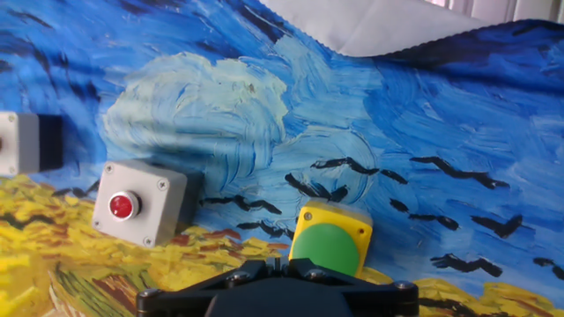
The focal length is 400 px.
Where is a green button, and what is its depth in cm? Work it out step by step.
Pixel: (323, 243)
Endpoints: (298, 236), (359, 255)
Size in the image = √((359 - 298)² + (255 - 236)²) = 64 px
Actual size ≈ 5.6 cm
Depth = focal length · actual size / size in the image = 400 · 5.6 / 64 = 35.0 cm
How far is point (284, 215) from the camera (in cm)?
45.1
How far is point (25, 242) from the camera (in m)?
0.522
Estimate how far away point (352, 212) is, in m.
0.402
